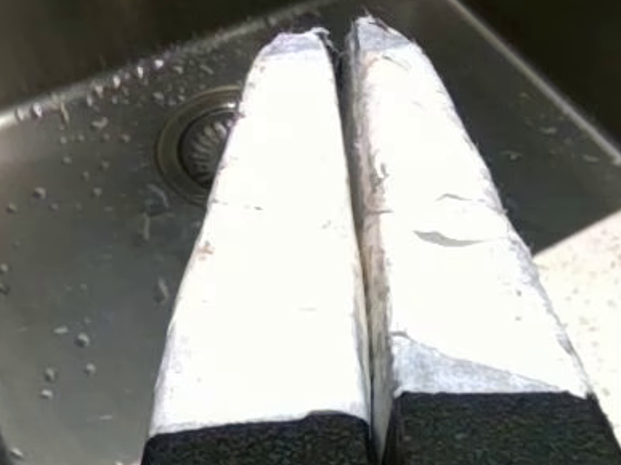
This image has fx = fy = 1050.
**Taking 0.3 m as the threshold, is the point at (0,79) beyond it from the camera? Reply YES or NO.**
YES

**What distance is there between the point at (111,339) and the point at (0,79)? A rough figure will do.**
0.20 m

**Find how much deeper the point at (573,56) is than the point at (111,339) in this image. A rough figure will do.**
0.11 m

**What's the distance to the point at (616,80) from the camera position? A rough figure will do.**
0.74 m

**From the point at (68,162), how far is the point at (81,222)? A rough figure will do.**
0.05 m

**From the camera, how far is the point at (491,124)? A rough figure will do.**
0.79 m

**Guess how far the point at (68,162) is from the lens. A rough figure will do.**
0.73 m

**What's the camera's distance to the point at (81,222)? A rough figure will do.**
0.70 m

